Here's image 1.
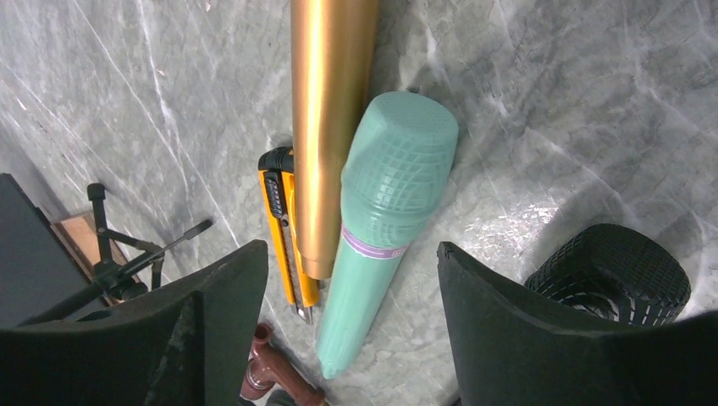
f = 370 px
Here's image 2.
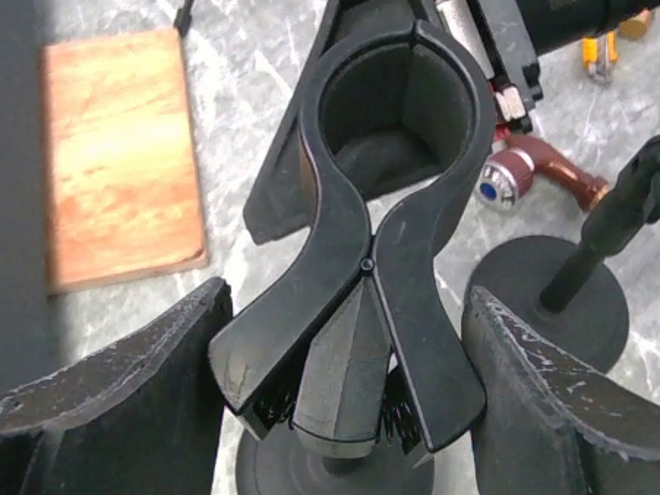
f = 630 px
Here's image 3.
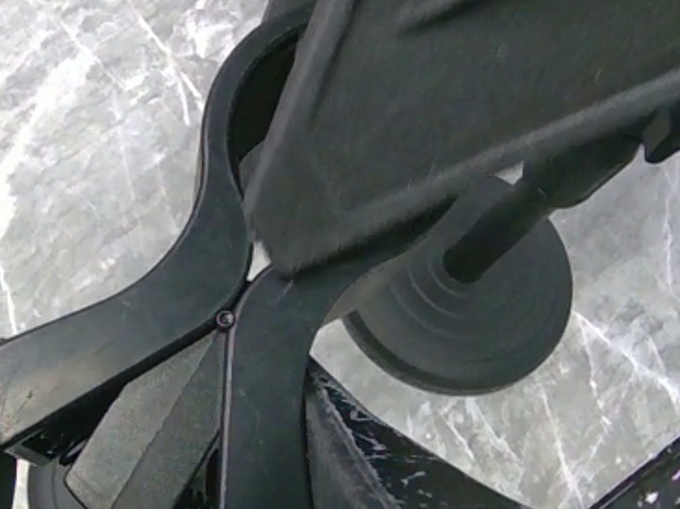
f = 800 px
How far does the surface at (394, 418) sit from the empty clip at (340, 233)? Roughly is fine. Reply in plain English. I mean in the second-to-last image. Roughly 4 centimetres in a straight line.
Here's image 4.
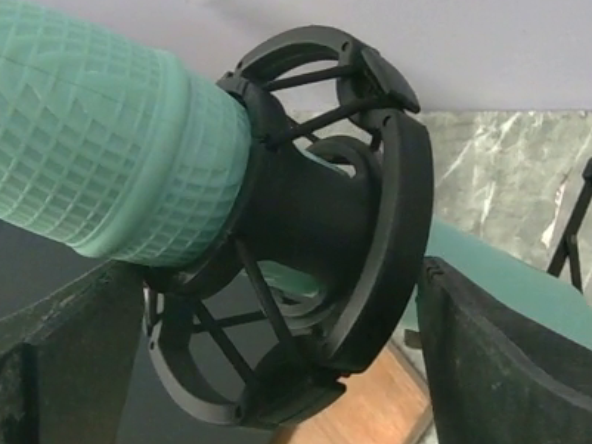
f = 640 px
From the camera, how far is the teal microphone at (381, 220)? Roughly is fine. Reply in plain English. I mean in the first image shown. Close to 15 centimetres.
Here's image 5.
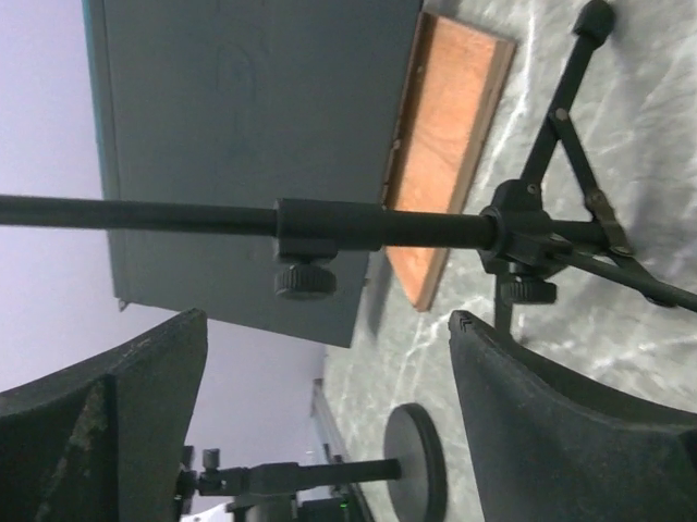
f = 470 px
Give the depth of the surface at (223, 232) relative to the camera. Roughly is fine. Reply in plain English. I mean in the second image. Close to 46 centimetres.
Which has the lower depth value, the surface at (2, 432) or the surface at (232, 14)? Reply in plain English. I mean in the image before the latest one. The surface at (2, 432).
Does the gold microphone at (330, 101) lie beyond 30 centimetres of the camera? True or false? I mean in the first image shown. false
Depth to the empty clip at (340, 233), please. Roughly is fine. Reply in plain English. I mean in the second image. Close to 12 centimetres.
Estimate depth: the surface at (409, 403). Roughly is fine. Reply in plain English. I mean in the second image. About 11 centimetres from the camera.
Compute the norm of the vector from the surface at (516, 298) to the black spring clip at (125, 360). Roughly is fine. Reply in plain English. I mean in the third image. About 29 centimetres, straight-line.
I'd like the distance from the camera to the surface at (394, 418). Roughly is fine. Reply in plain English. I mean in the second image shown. Maybe 12 centimetres.
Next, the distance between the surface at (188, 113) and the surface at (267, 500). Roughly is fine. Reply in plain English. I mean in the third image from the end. About 31 centimetres apart.
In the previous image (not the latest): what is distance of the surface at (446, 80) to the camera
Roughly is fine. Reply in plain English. The surface at (446, 80) sits about 48 centimetres away.
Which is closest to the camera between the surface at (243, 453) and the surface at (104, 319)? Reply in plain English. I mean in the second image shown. The surface at (243, 453) sits closer.
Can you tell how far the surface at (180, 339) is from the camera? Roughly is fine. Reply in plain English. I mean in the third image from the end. The depth is 11 centimetres.
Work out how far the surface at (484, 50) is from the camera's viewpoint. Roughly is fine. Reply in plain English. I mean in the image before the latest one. Approximately 41 centimetres.
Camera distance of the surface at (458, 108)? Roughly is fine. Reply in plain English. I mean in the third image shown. Maybe 11 centimetres.
